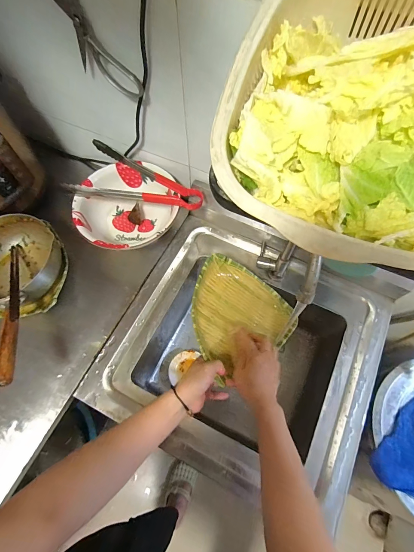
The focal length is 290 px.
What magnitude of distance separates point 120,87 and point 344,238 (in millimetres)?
492

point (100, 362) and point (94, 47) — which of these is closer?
point (94, 47)

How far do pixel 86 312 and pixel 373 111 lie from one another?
1.973 ft

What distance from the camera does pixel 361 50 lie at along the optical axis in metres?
0.268

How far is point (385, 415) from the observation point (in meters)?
0.569

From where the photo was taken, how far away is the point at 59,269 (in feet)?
1.975

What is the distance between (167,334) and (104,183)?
389 mm

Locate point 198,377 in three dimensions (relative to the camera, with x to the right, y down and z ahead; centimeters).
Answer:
(-1.3, 15.4, 43.9)

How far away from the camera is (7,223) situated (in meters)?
0.626

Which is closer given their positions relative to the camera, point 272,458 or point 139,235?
point 272,458

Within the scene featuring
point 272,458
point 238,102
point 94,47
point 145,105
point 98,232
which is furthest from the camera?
point 98,232

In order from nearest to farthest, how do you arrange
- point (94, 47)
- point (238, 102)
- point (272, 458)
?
1. point (238, 102)
2. point (272, 458)
3. point (94, 47)

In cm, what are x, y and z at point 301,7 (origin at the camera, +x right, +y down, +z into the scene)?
(9.3, -26.5, 28.3)

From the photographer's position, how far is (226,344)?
0.532m

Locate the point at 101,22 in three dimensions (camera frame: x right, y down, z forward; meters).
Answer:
(-0.166, -0.399, 0.454)

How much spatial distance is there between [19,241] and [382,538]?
4.767ft

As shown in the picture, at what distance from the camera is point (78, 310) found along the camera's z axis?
64.0 cm

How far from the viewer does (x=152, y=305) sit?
0.607 meters

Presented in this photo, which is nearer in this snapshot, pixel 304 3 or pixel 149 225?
pixel 304 3

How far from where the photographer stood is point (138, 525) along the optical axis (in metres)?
0.578

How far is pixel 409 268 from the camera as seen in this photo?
228 millimetres

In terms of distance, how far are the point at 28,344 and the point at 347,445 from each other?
63.0 centimetres

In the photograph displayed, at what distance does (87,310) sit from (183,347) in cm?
25.3
